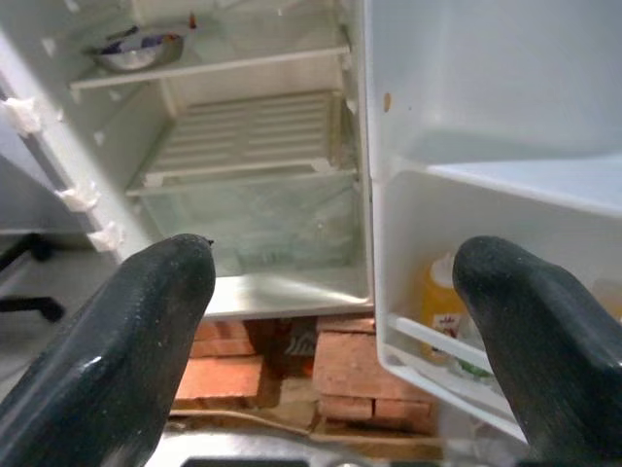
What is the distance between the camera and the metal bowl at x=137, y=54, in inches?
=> 19.7 in
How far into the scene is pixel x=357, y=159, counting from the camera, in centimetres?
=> 59.3 cm
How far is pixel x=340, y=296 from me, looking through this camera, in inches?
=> 27.8 in
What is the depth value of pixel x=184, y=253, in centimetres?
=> 8.5 cm
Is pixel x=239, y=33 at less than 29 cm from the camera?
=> no
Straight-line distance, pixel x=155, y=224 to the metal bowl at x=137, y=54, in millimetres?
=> 287 mm
